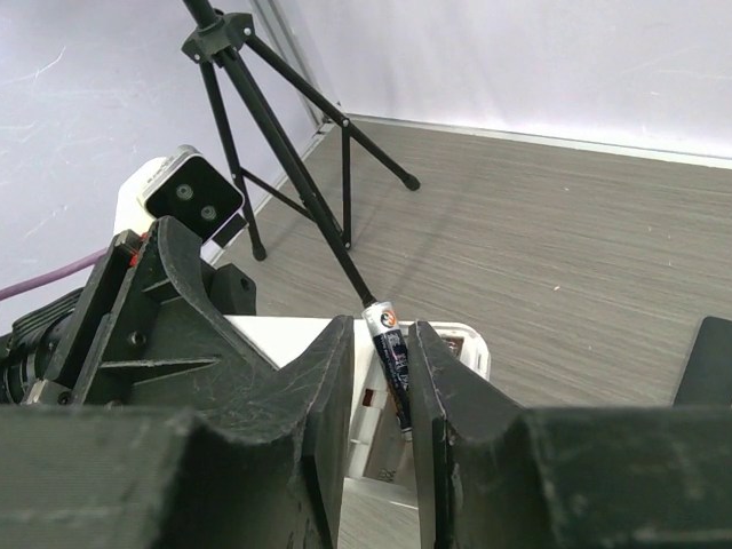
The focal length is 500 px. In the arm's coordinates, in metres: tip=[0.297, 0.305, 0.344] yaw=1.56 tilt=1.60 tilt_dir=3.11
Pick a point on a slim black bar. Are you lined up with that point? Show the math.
Slim black bar: pixel (209, 77)
Spot straight below the gripper: (379, 332)
Error right in the picture ~ -0.192 m
Error up in the picture ~ 0.366 m
Picture right, in the arm's axes = (cos(yaw), sin(yaw)) = (cos(1.56), sin(1.56)) = (0.011, 1.000)
Picture up, in the arm's axes = (-sin(yaw), cos(yaw)) = (-1.000, 0.011)
Move = error right * picture right + error up * picture up = -0.192 * (0.011, 1.000) + 0.366 * (-1.000, 0.011) = (-0.368, -0.188) m
Target = tip + move = (0.297, 0.305) + (-0.368, -0.188) = (-0.071, 0.117) m
Distance to move = sqrt((-0.368)**2 + (-0.188)**2) = 0.413 m
Lined up (within 0.02 m)? 0.413 >= 0.02, so no
